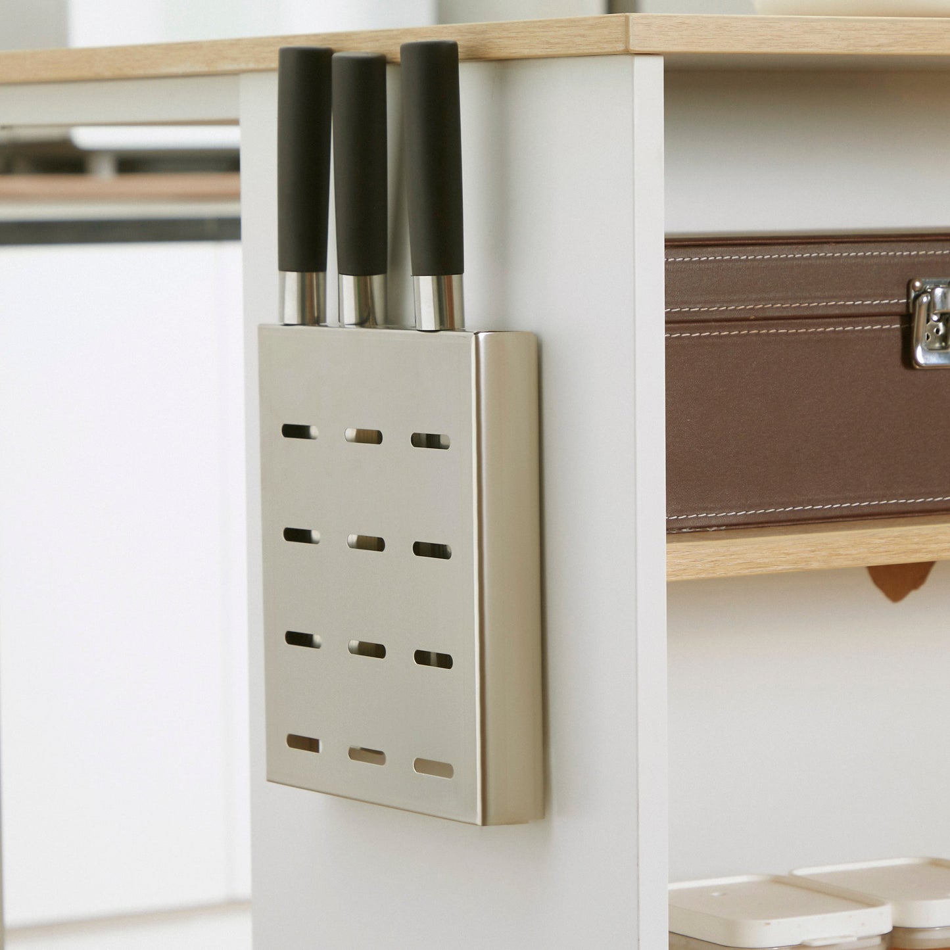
the knife @ <434, 179> distance from lens (cm) = 94.9
the stainless steel knife block @ <403, 569> observed depth (cm) = 97.0
the spot at pixel <311, 281> ↔ the stainless steel knife block @ <403, 569> distance (cm) = 14.4
shallower of the spot at pixel <625, 431> and the spot at pixel <737, 268> = spot at pixel <625, 431>
the spot at pixel <517, 812> camera range (cm) = 96.5
